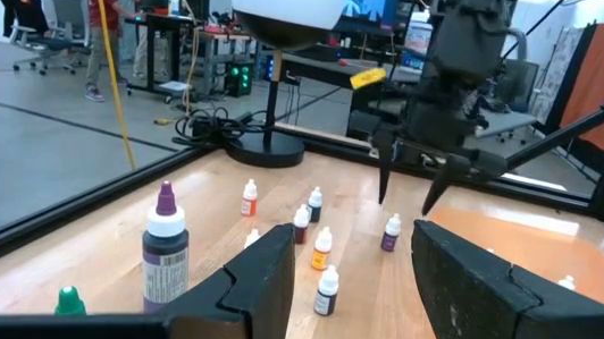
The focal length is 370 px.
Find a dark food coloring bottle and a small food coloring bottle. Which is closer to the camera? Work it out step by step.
Dark food coloring bottle: at (317, 197), depth ≈ 49.5 cm
Small food coloring bottle: at (325, 242), depth ≈ 39.7 cm
Comparison: 39.7 < 49.5
Answer: small food coloring bottle
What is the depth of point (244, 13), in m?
0.583
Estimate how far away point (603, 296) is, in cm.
37.3
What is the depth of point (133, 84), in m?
4.548
